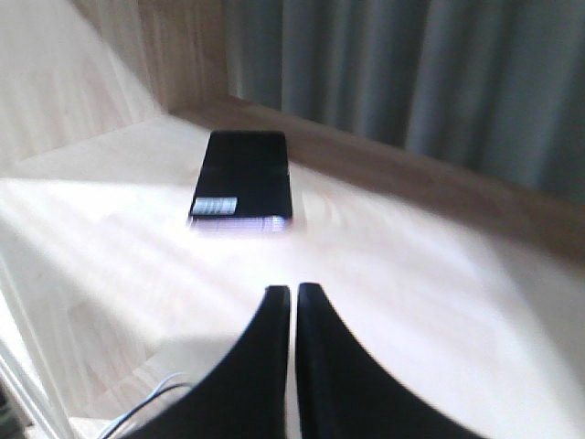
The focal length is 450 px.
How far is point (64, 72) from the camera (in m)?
0.413
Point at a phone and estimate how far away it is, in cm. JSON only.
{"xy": [242, 176], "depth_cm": 38.1}
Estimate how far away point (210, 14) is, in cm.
51.2
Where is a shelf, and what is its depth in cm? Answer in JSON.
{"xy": [439, 303], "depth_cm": 26.3}
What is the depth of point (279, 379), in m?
0.074
